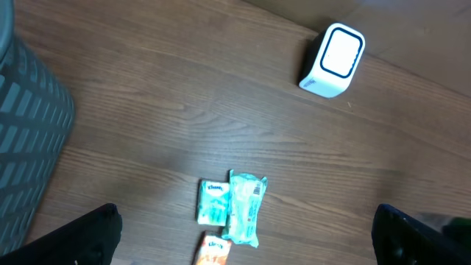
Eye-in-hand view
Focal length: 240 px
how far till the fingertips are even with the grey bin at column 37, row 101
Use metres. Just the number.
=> 0.175
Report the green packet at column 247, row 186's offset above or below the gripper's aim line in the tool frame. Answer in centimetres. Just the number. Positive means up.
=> -21.2
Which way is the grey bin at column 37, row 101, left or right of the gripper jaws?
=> left
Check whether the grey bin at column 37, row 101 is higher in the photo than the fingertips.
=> yes
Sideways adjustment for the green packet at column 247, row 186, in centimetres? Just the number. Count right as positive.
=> 2.1
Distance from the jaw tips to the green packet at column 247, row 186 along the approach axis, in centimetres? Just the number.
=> 28.4
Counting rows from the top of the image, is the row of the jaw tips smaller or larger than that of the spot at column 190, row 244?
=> smaller
